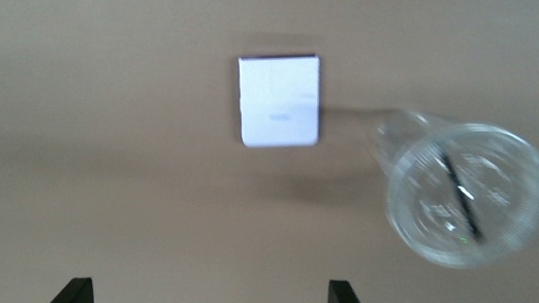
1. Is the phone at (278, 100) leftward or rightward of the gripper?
right
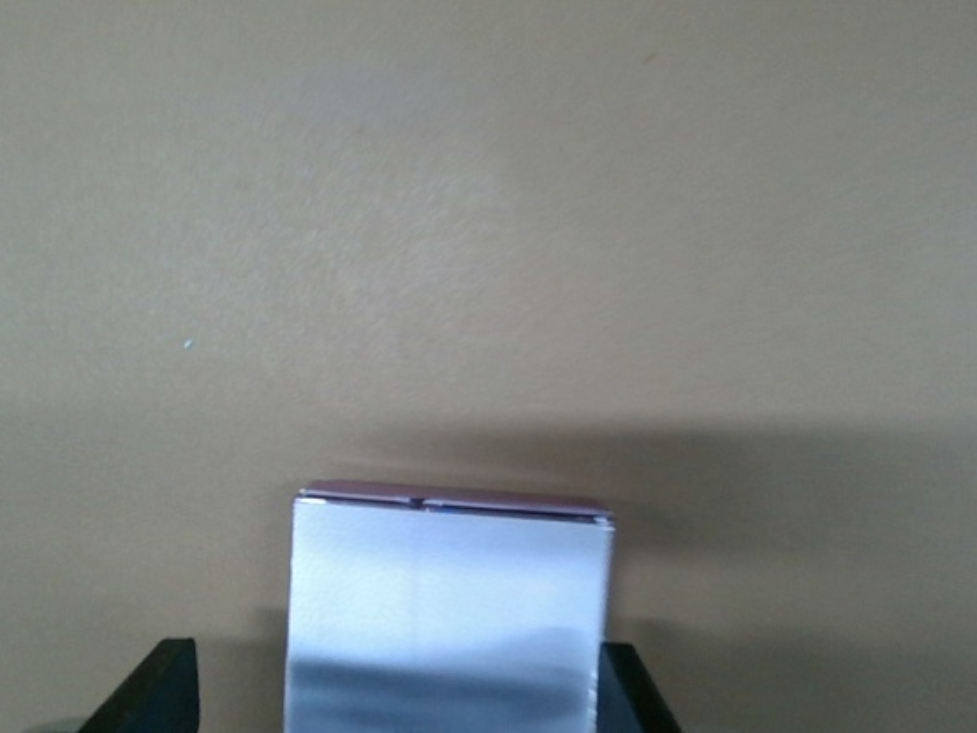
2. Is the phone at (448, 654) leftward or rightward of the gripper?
right
